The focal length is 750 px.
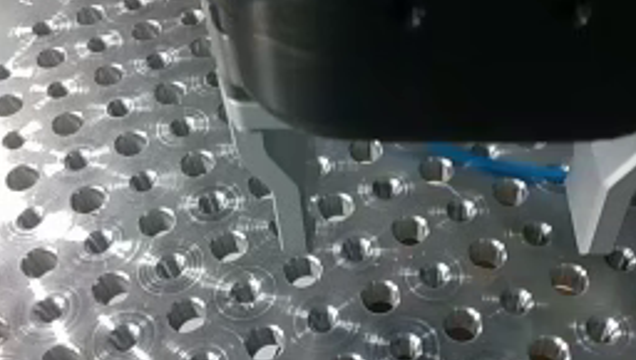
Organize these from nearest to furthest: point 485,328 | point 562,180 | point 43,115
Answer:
point 485,328, point 562,180, point 43,115

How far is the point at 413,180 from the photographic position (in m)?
0.195

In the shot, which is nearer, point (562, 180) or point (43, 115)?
point (562, 180)

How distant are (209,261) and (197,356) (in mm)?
24

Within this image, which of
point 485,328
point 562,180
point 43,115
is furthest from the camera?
point 43,115

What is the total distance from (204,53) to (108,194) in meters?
0.059

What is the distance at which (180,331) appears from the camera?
176 mm

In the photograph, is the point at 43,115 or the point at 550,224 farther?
the point at 43,115

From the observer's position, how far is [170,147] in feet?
0.688

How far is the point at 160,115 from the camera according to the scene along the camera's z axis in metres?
0.217

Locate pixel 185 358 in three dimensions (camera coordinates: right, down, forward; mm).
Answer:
(-30, 40, 172)

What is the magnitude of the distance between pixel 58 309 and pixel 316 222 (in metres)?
0.064

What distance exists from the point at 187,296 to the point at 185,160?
4.2cm

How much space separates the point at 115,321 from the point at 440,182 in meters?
0.086

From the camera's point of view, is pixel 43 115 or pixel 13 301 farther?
pixel 43 115

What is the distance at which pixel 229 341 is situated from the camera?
173 millimetres

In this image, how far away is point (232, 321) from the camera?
176 mm

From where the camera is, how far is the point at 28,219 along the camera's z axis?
0.655 feet

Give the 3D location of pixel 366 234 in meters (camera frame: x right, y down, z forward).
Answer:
(0.012, 0.014, 0.186)

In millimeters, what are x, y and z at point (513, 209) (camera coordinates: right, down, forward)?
(49, 7, 186)

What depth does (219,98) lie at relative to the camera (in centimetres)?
21.9

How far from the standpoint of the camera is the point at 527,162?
19.5 cm

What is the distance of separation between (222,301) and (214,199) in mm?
30
